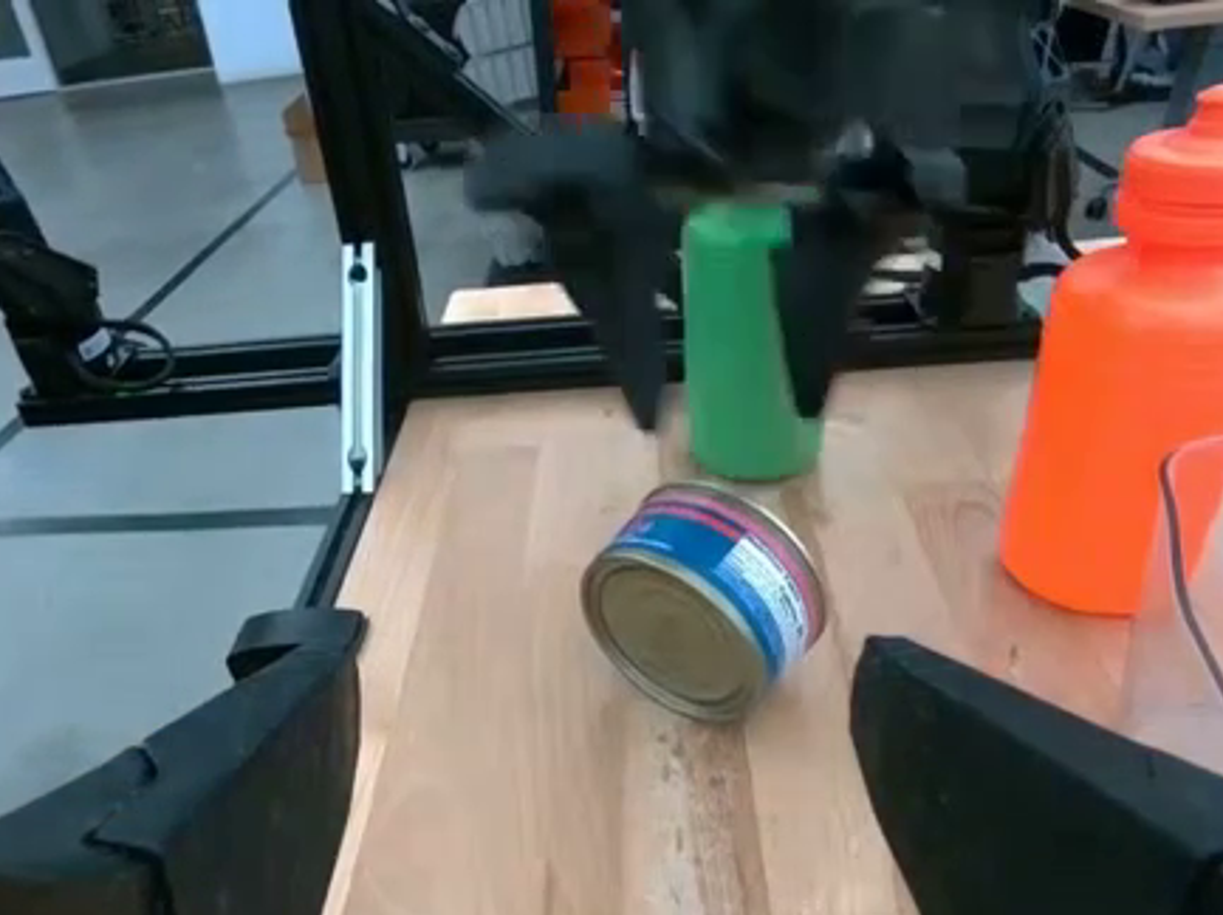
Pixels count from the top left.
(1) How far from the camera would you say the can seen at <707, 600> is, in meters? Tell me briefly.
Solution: Along the camera's viewing axis, the can seen at <707, 600> is 0.312 m out.
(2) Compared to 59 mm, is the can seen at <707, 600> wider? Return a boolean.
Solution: true
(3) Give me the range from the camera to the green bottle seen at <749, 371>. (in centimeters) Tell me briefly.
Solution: The distance between the lens and the green bottle seen at <749, 371> is 44.7 cm.
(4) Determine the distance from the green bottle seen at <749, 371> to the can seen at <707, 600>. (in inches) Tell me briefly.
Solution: From the green bottle seen at <749, 371> to the can seen at <707, 600> it is 6.9 in.
